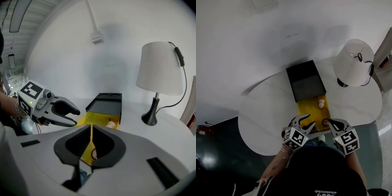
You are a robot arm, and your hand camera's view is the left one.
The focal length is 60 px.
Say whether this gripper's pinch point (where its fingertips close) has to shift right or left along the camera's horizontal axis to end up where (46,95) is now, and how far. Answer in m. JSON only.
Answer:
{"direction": "left", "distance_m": 0.140}

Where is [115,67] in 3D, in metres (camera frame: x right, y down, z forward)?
(0.151, -0.250, 0.436)

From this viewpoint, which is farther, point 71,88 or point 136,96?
point 71,88

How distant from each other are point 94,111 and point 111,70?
364 mm

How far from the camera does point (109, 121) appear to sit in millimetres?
316

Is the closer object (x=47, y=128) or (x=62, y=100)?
(x=62, y=100)

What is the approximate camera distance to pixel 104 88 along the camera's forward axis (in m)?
0.547

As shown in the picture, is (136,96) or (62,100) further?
(136,96)

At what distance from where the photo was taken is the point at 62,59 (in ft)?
1.834

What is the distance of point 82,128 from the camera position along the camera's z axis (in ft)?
0.309

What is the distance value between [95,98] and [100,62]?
319mm

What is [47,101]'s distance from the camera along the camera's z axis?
14.5cm

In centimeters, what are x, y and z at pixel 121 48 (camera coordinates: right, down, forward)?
(19.7, -38.4, 35.1)

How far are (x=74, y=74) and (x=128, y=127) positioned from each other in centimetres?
68.7

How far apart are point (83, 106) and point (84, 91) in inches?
7.80

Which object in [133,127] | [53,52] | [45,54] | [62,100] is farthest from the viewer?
[45,54]

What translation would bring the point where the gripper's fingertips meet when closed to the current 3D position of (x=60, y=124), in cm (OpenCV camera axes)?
(-8.9, 3.0, 3.0)

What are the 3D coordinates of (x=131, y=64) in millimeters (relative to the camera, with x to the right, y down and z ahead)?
(271, -255, 384)

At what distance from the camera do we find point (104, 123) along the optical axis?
1.006 ft

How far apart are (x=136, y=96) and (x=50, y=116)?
59.4 cm

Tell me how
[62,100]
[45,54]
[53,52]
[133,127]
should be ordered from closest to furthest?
[62,100] → [133,127] → [53,52] → [45,54]

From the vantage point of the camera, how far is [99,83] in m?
0.544

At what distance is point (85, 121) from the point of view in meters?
0.333

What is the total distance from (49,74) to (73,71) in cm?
59.7

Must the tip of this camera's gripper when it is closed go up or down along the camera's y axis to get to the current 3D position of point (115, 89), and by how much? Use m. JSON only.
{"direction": "up", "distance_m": 0.128}

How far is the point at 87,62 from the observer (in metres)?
0.492

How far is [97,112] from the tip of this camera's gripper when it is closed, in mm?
222
